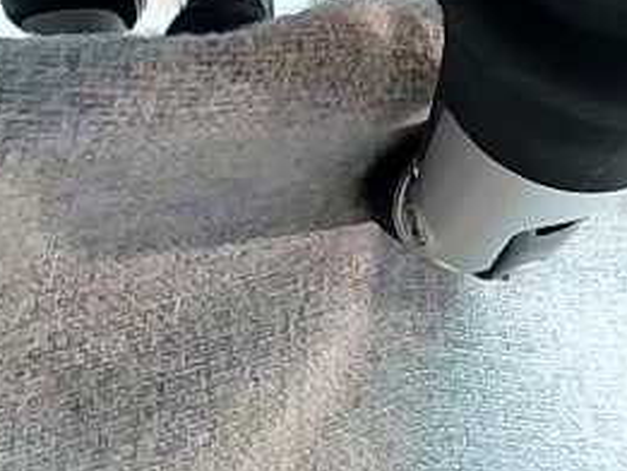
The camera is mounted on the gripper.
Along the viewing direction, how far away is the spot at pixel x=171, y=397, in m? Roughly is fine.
about 0.11 meters
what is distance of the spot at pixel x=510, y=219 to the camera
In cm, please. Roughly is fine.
about 9 centimeters
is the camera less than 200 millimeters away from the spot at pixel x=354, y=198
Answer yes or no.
yes
